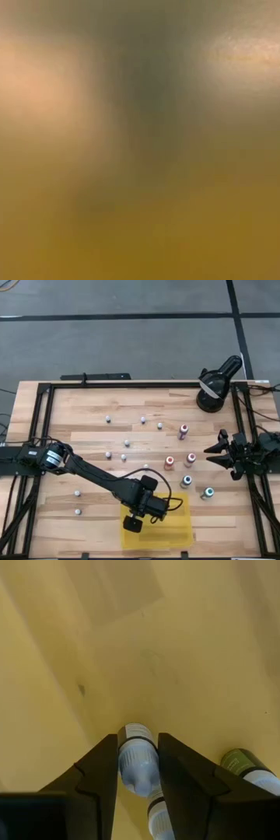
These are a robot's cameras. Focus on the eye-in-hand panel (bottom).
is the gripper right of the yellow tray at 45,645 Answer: Yes
